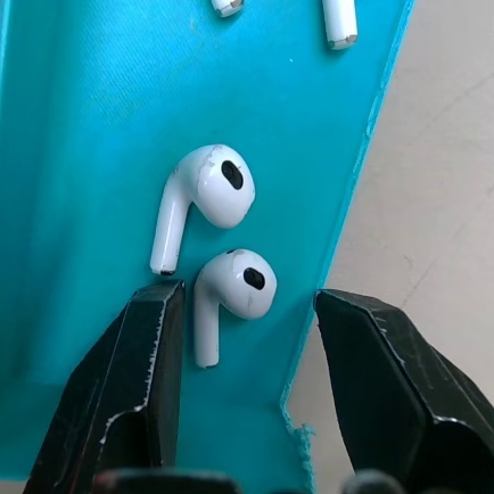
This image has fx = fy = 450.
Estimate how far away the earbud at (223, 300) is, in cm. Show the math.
Real size ≈ 2.3 cm
Edge pixels: (195, 330), (264, 259)
Size in the image = √((264 − 195)² + (330 − 259)²) = 99 px
Depth = focal length × real size / size in the image = 450 × 2.3 / 99 = 10.5 cm
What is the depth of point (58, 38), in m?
0.09
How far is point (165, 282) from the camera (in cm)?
10.2
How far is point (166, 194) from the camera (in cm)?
9.4
